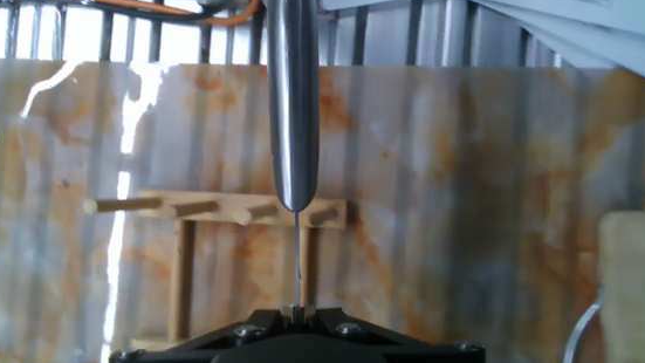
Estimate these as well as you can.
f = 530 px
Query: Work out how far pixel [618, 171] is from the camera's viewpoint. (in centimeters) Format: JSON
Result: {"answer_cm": 38.2}
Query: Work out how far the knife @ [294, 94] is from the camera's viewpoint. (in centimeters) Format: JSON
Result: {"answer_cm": 15.4}
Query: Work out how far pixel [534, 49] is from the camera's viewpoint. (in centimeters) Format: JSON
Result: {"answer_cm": 38.8}
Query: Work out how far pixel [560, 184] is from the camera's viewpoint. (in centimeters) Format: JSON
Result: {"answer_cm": 38.5}
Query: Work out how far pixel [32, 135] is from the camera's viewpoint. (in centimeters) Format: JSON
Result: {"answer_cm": 42.0}
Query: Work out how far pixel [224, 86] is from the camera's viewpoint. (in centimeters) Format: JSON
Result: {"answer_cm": 40.7}
